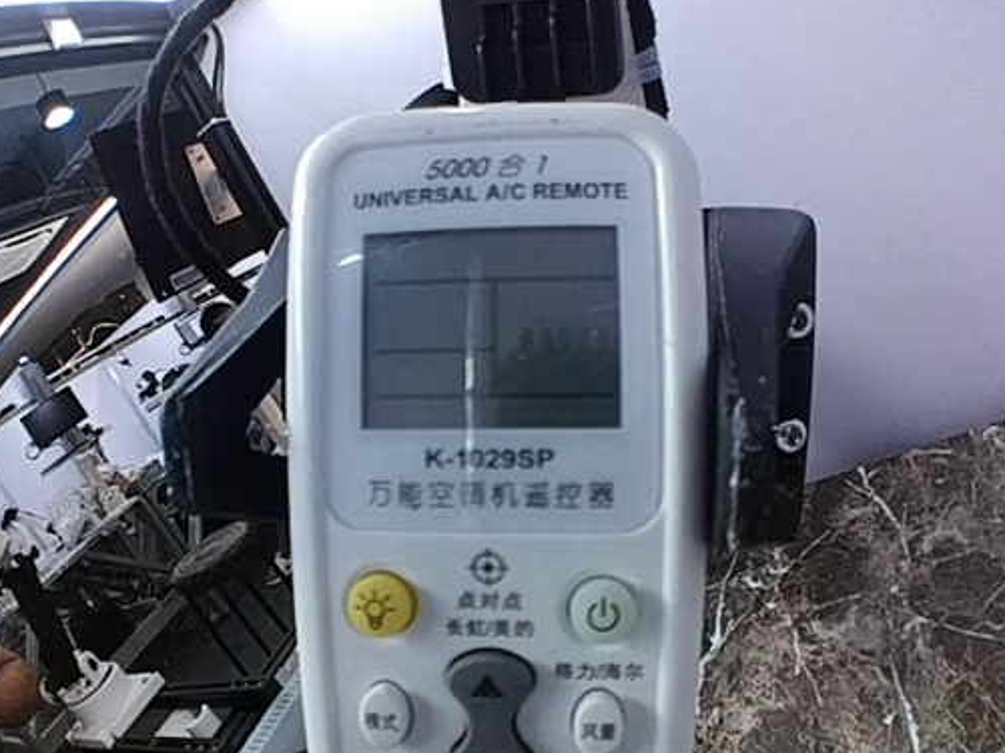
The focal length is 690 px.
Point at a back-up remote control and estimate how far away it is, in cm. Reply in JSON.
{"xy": [502, 338], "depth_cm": 7.5}
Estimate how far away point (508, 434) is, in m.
0.07
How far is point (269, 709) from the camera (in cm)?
76.1
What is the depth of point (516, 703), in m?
0.07
